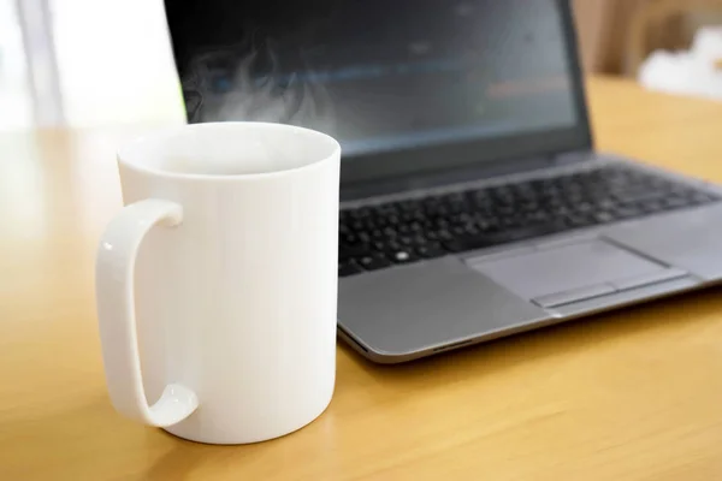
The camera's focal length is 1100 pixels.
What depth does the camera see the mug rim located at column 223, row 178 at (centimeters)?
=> 38.5 centimeters.
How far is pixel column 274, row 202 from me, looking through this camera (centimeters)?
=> 39.3 centimeters.
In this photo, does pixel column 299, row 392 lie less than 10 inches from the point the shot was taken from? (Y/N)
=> N
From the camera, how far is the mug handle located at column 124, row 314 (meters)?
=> It's about 0.377 meters away.
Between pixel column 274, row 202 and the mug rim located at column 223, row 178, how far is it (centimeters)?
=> About 2.1 centimeters apart.
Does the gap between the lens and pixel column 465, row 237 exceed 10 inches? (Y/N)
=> Y
